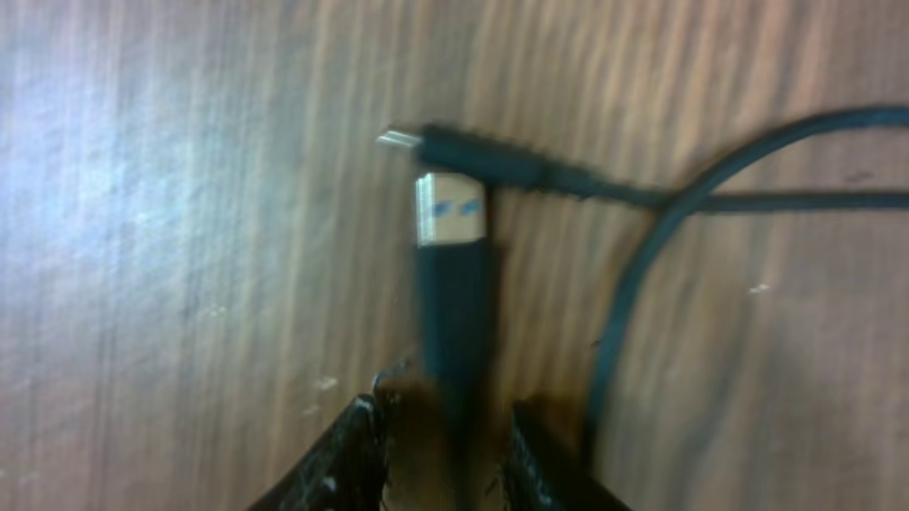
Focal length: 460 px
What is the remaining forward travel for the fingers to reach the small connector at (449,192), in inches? 0.7 inches
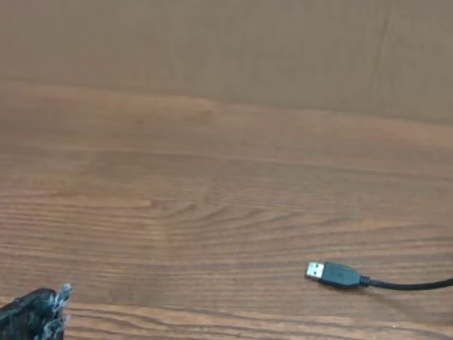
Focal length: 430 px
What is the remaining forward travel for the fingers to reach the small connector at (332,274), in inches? 7.4 inches
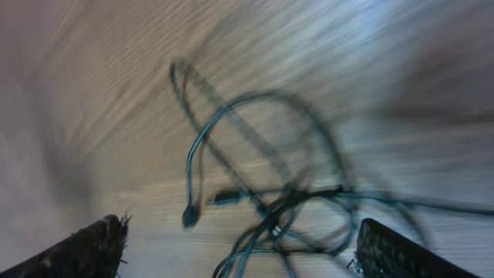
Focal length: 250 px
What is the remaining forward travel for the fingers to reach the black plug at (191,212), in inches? 6.4 inches
